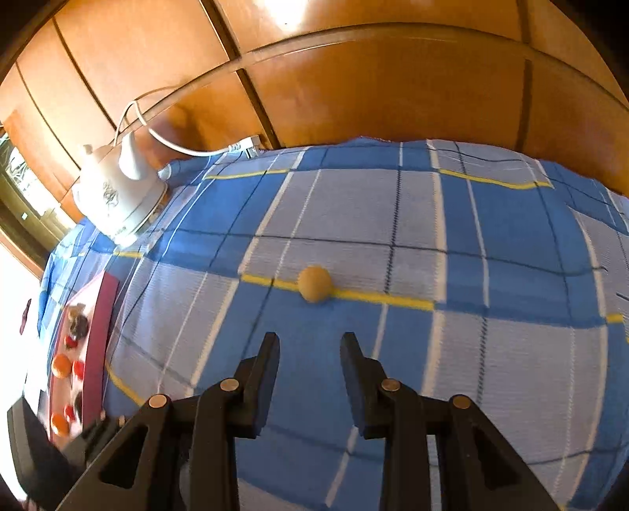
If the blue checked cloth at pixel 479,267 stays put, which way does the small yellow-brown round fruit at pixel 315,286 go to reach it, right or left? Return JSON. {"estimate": "right"}
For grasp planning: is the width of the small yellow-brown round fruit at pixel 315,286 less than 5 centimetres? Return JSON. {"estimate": true}
